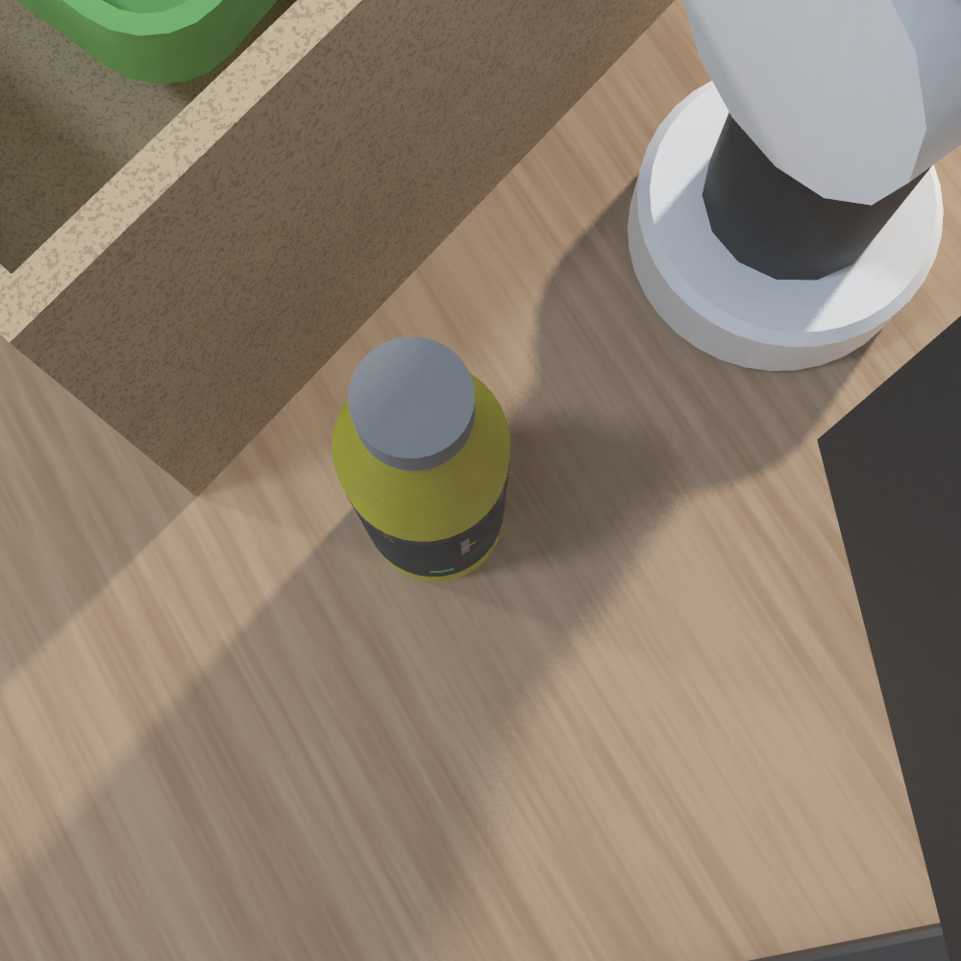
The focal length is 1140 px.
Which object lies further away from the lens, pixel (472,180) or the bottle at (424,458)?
pixel (472,180)
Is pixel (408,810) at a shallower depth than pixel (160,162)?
No.
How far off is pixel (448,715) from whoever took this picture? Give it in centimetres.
40
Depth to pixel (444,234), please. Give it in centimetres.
43
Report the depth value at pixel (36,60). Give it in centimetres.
45
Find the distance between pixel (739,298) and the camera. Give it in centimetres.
40
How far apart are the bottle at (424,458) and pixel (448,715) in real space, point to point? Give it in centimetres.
16
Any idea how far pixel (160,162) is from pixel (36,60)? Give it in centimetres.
24
